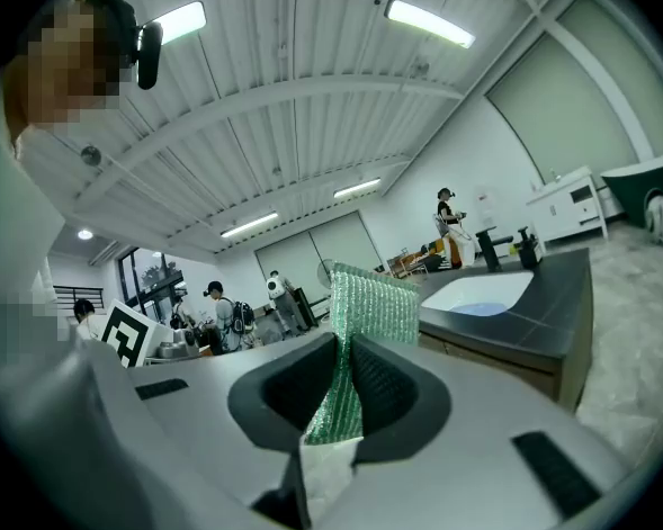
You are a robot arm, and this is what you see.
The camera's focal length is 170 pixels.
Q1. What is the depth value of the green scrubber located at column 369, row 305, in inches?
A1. Roughly 4.7 inches.

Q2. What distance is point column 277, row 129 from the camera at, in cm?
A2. Roughly 162.8 centimeters.

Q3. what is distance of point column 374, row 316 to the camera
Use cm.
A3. Roughly 11.9 centimeters.

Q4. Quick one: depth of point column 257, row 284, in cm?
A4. Roughly 448.6 centimeters.

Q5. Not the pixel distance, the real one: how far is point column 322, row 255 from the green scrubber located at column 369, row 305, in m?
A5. Roughly 4.657 meters.

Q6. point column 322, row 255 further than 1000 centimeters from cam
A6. No.

